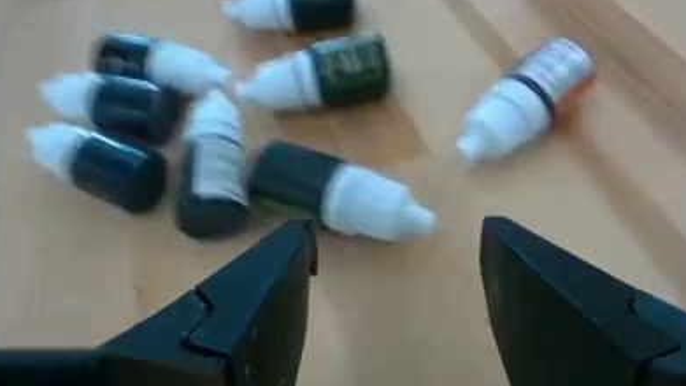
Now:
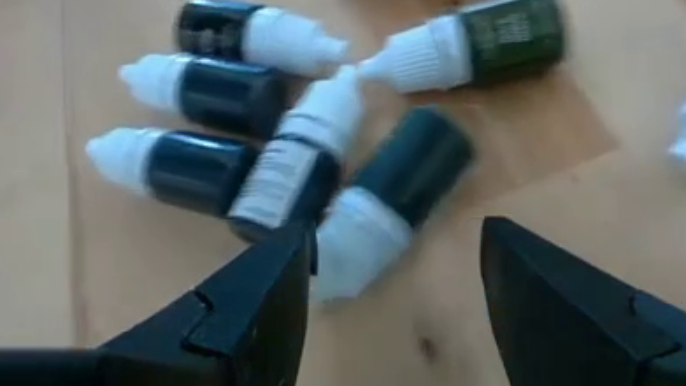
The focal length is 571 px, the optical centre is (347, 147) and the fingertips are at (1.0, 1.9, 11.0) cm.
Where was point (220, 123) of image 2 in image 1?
[124, 128]
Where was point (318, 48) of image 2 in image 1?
[205, 73]
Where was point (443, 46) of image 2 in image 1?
[298, 74]
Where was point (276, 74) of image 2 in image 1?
[171, 92]
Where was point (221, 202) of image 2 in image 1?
[127, 192]
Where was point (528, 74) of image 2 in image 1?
[369, 99]
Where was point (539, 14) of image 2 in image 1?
[369, 52]
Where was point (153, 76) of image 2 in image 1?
[70, 90]
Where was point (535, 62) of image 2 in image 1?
[370, 89]
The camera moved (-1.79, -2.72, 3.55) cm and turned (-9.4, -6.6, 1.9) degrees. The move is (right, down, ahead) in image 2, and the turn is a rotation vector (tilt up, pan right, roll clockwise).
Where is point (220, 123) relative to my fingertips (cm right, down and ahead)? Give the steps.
Match in image 1: (124, 128)
Lens distortion: small
Corrected for the turn = (124, 128) rotated by (9.4, 6.6, -1.9) degrees = (192, 42)
Disparity in y = 42 − 123 = -81 px
Pixels from centre = 42 − 147 = -105 px
Depth = (focal length × move down − pixels from centre × move ahead) ÷ disparity = (571 × (-2.72) − (-105) × 3.55) ÷ (-81) = (-1553.12 − (-372.75)) ÷ (-81) = -1180.37 ÷ (-81) = 14.6 cm
Right of the camera = (x − centre x) × depth ÷ focal length = (220 − 347) × 14.6 ÷ 571 = -3.2 cm
Down from the camera = (y − centre y) × depth ÷ focal length = (123 − 147) × 14.6 ÷ 571 = -0.6 cm
Offset = (right, down, depth) − fingertips = (-3.2, -0.6, 14.6) − (1.0, 1.9, 11.0) = (-4.2, -2.5, 3.6) cm
Is that point where the fingertips would close? no
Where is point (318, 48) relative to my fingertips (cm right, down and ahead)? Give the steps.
Match in image 1: (205, 73)
Lens distortion: small
Corrected for the turn = (205, 73) rotated by (9.4, 6.6, -1.9) degrees = (266, -19)
Disparity in y = -19 − 48 = -67 px
Pixels from centre = -19 − 147 = -166 px
Depth = (focal length × move down − pixels from centre × move ahead) ÷ disparity = (571 × (-2.72) − (-166) × 3.55) ÷ (-67) = (-1553.12 − (-589.3)) ÷ (-67) = -963.82 ÷ (-67) = 14.4 cm
Right of the camera = (x − centre x) × depth ÷ focal length = (318 − 347) × 14.4 ÷ 571 = -0.7 cm
Down from the camera = (y − centre y) × depth ÷ focal length = (48 − 147) × 14.4 ÷ 571 = -2.5 cm
Offset = (right, down, depth) − fingertips = (-0.7, -2.5, 14.4) − (1.0, 1.9, 11.0) = (-1.7, -4.4, 3.4) cm
Is that point where the fingertips would close? no
